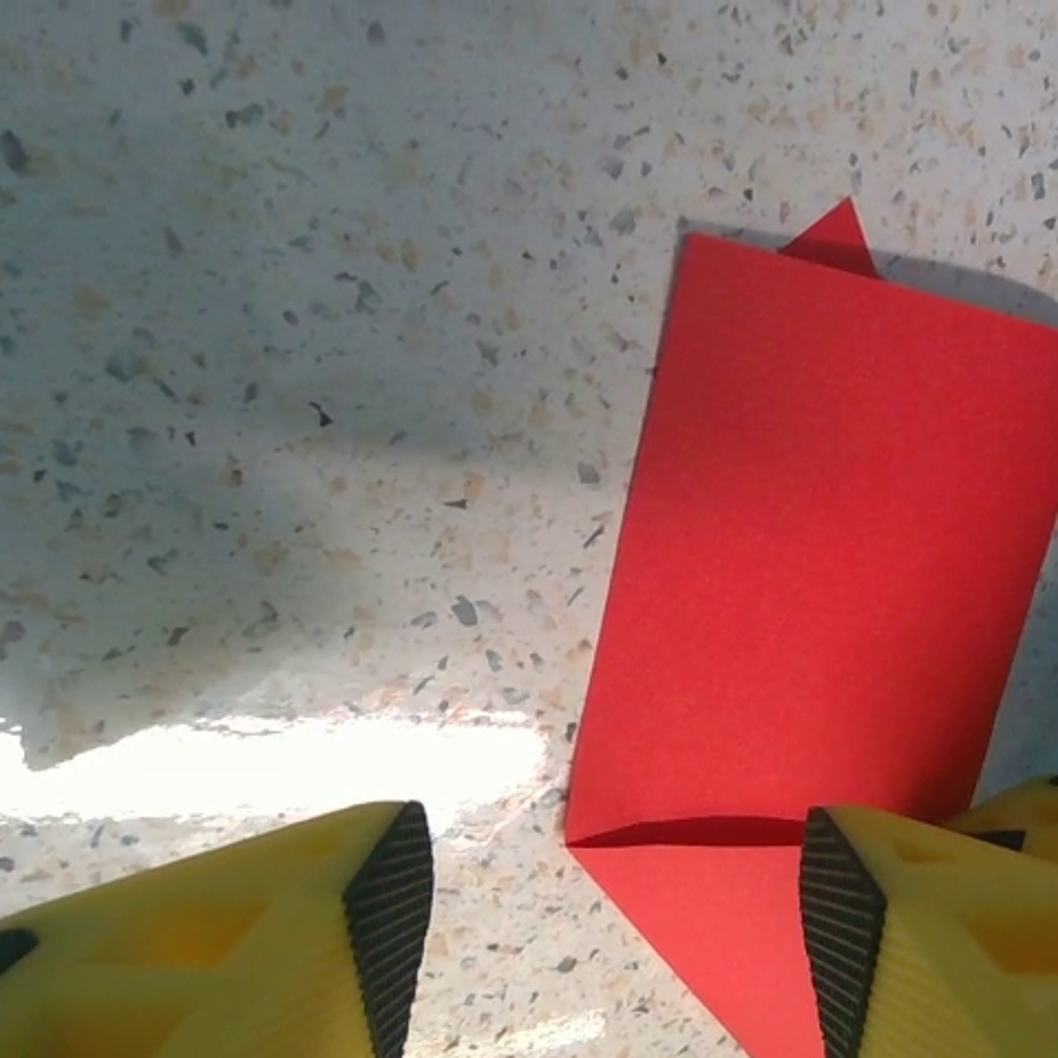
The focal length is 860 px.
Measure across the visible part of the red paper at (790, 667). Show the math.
True size: about 14.0 cm
Opposite edges: (700, 996), (896, 287)
Size in the image = sqrt((896 - 700)^2 + (996 - 287)^2) = 736 px
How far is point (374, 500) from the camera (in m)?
0.112
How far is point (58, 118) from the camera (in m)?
0.085
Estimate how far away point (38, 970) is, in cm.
5.8
